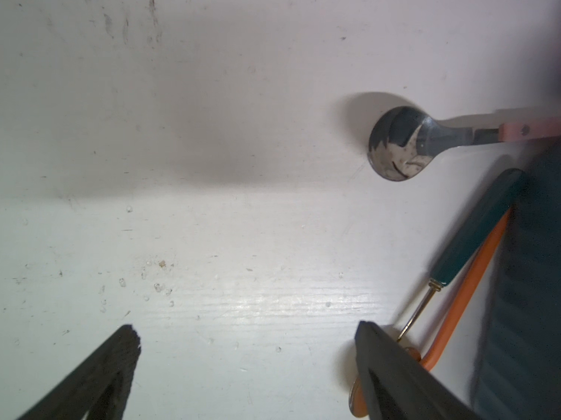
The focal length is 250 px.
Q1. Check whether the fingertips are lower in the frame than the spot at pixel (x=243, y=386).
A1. No.

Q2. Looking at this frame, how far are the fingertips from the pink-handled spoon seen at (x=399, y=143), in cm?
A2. 11.3 centimetres.

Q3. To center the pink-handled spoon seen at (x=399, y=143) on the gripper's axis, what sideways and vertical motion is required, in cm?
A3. Right by 7.7 centimetres and up by 5.1 centimetres.

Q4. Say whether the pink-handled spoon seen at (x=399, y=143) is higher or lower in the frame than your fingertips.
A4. Higher.

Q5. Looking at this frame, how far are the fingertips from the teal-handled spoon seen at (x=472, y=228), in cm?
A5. 16.3 centimetres.

